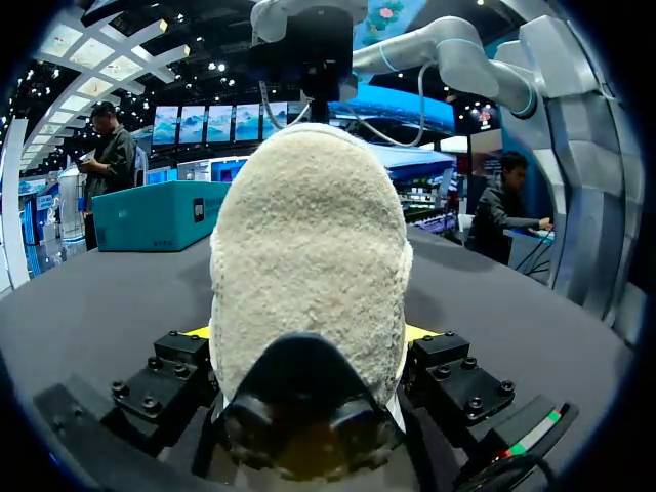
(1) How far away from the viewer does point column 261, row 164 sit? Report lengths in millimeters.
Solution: Approx. 64 mm
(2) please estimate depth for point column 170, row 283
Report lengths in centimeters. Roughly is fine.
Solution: Approx. 23 cm
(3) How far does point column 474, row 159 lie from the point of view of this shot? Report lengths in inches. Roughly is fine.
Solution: Approx. 147 in
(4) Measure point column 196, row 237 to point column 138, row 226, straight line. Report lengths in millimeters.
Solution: Approx. 142 mm
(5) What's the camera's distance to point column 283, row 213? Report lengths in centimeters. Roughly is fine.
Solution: Approx. 6 cm
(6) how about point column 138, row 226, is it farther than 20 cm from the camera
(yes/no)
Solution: Yes
